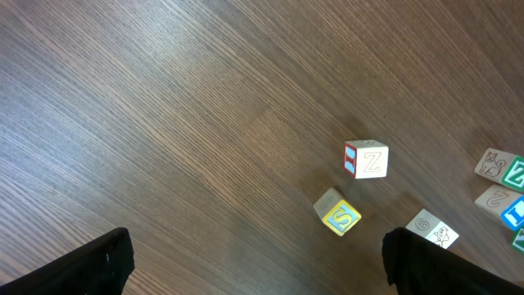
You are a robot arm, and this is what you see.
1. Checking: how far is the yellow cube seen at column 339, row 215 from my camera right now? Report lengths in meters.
roughly 0.254 meters
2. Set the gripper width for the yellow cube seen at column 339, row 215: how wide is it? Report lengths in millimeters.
roughly 41 millimeters
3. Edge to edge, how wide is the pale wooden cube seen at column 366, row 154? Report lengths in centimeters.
roughly 3.8 centimeters
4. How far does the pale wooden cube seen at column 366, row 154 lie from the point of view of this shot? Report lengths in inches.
roughly 9.5 inches
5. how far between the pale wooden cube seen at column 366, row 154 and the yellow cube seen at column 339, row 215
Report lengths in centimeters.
roughly 6.4 centimeters
